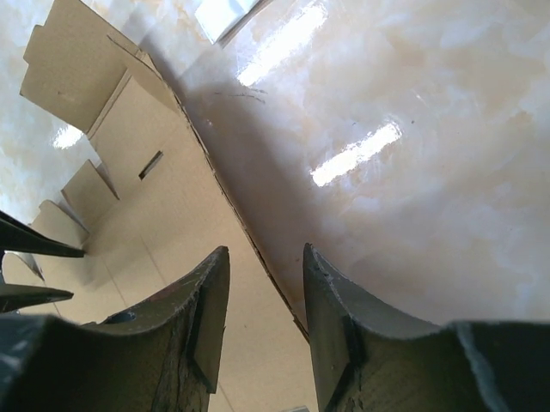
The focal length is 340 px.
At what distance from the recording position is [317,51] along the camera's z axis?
0.166 metres

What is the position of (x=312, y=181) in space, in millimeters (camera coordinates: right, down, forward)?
(20, -14, 177)

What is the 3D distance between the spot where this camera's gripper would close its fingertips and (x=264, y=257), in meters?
0.048

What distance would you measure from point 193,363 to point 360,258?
113mm

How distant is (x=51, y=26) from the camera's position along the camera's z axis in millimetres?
190

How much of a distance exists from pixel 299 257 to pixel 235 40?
125 mm

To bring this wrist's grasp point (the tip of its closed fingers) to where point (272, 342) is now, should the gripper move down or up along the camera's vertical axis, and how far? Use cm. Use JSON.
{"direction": "down", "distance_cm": 6.1}

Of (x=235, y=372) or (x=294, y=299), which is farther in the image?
(x=235, y=372)

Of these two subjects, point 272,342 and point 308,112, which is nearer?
point 308,112

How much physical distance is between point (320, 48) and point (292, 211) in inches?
3.30

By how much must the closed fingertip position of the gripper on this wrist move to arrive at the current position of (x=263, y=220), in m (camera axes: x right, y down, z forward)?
(-0.003, -0.014, 0.045)

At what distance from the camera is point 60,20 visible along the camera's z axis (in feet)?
0.619

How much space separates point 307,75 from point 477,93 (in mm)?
77

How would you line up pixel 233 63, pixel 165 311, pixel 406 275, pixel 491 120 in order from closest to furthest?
pixel 165 311 < pixel 491 120 < pixel 406 275 < pixel 233 63

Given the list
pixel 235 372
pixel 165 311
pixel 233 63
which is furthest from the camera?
pixel 235 372

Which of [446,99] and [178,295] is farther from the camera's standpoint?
[446,99]

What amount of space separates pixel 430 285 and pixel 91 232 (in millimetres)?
244

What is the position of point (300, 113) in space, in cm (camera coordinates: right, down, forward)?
(1.3, -4.9, 17.5)

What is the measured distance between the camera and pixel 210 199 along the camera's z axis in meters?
0.209

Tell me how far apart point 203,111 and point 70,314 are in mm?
226

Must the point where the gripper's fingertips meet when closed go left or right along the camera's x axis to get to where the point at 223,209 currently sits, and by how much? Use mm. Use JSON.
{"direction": "left", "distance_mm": 28}

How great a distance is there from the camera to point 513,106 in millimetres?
133

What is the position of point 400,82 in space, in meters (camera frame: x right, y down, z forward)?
(0.057, -0.057, 0.151)

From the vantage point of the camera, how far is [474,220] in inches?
5.73

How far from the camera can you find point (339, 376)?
74 millimetres

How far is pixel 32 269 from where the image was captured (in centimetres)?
30.9

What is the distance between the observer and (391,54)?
0.151 meters
